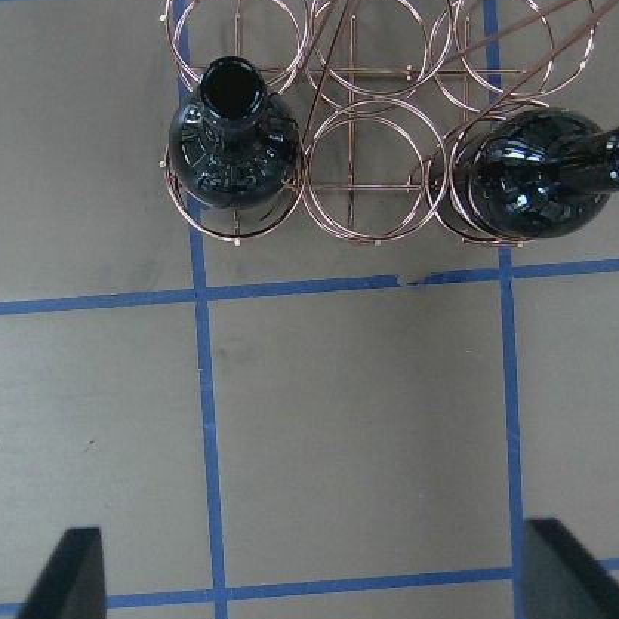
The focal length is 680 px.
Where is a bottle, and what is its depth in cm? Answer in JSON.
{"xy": [234, 134], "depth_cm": 29.9}
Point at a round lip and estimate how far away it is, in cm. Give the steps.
Location: (239, 64)
Edge pixels: (216, 59), (244, 114)
Apparent size = √((244 - 216)² + (114 - 59)²) = 62 px
Physical size ≈ 2.5 cm
Depth = focal length · physical size / apparent size = 680 · 2.5 / 62 = 27.4 cm
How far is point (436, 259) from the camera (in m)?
0.534
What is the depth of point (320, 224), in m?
0.491
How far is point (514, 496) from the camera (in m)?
0.543
